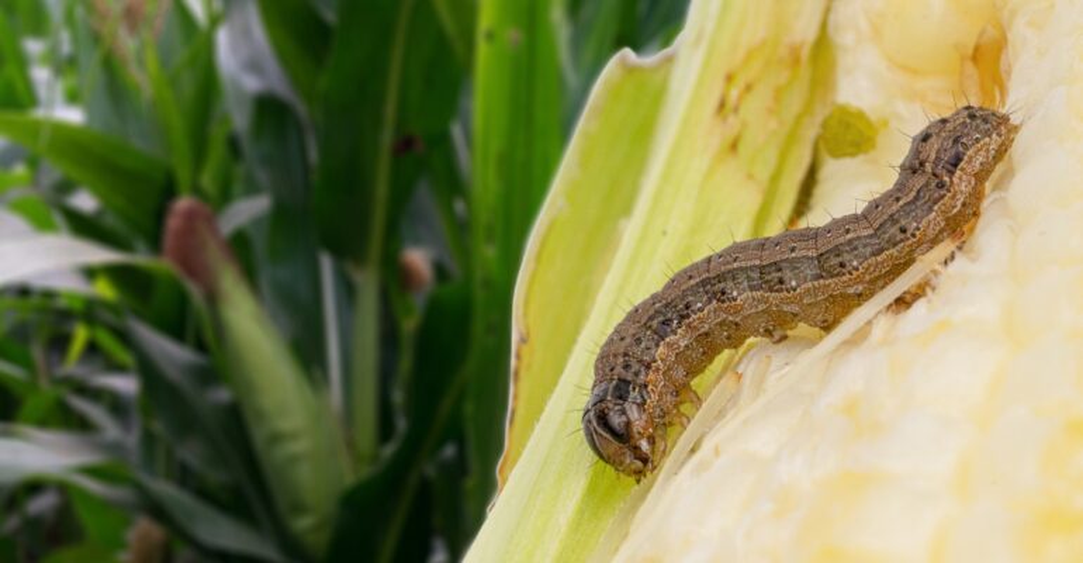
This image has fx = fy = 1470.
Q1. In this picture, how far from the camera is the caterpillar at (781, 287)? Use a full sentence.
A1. The caterpillar at (781, 287) appears at a camera distance of 90 mm.

